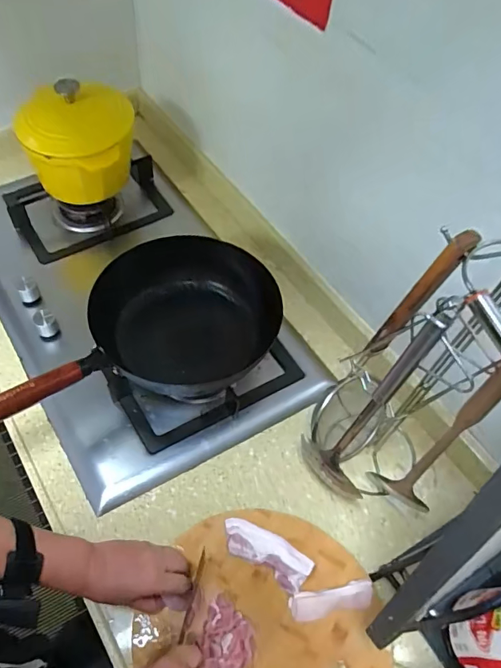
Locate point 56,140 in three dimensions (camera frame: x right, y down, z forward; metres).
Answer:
(-0.317, -0.298, 0.782)

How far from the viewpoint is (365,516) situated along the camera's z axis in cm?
65.3

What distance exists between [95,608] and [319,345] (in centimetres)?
55.9

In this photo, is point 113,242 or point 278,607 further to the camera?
point 113,242

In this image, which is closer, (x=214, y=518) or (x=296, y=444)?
(x=214, y=518)

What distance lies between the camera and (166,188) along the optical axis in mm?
1006

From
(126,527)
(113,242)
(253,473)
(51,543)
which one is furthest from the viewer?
(113,242)

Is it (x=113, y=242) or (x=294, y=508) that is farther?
(x=113, y=242)

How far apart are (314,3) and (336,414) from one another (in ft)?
1.771

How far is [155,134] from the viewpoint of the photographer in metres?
1.094

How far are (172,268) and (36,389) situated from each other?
314mm

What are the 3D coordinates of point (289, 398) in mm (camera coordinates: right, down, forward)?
(62, 113, 755)

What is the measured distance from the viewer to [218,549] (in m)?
0.569

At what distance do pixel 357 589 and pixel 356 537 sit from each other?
0.298ft

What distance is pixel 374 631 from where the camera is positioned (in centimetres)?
42.4

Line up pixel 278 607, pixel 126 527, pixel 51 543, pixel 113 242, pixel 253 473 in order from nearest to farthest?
pixel 51 543 < pixel 278 607 < pixel 126 527 < pixel 253 473 < pixel 113 242

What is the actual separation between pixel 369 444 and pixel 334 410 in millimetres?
73

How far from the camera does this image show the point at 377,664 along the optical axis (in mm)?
508

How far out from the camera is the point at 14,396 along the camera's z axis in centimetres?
52.2

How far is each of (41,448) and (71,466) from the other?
0.061 meters

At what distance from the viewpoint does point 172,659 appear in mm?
413

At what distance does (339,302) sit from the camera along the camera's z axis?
83.8cm

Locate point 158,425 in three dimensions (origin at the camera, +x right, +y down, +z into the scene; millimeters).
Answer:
(-149, 150, 701)
